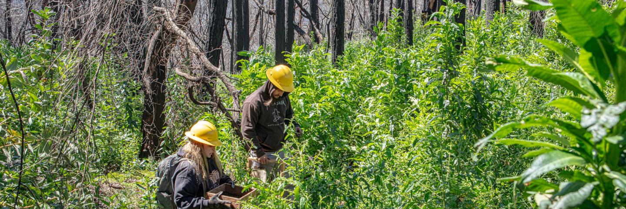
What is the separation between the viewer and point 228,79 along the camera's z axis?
5.07 meters

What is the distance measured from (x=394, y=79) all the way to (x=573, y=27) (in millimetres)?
3834

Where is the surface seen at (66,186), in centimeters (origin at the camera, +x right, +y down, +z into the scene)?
(-189, 63, 337)

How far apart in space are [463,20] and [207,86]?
5.32 metres

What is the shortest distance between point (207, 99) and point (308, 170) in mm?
2895

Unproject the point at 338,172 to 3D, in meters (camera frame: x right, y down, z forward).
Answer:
(0.19, 0.50, 3.27)

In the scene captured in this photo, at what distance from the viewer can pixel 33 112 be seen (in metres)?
4.22

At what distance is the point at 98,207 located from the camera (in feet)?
14.9

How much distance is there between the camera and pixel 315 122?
13.0ft

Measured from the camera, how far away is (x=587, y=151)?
1491mm

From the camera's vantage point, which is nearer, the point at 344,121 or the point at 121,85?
the point at 344,121

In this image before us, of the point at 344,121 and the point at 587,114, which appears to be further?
the point at 344,121

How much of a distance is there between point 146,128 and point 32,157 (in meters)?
3.17

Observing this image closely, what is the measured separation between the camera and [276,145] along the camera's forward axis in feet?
15.1

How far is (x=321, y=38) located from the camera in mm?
16875

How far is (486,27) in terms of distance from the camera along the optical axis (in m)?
7.20

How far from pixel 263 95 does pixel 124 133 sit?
147 inches

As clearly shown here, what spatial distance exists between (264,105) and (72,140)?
1.72 m

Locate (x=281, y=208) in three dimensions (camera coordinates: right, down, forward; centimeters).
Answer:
(-23, 76, 322)

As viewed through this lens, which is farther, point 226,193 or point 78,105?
point 226,193

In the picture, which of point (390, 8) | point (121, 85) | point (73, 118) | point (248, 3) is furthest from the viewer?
point (390, 8)

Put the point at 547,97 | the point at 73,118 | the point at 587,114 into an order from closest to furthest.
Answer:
the point at 587,114 < the point at 73,118 < the point at 547,97

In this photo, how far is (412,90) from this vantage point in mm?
5039
